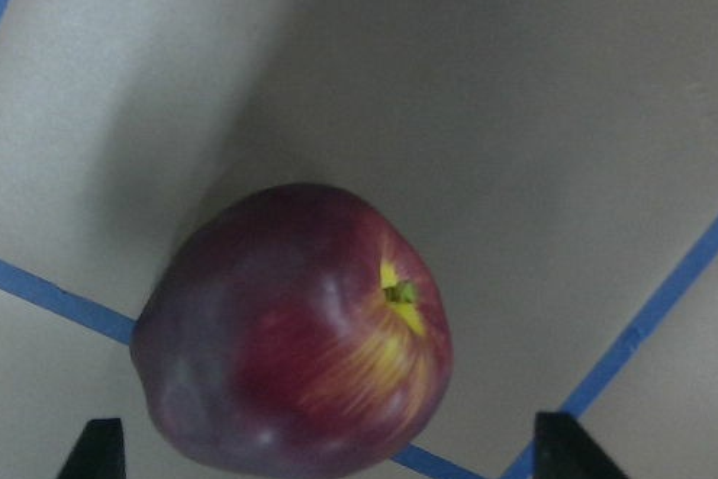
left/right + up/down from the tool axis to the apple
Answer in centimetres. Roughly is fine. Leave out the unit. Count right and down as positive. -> -1, -2
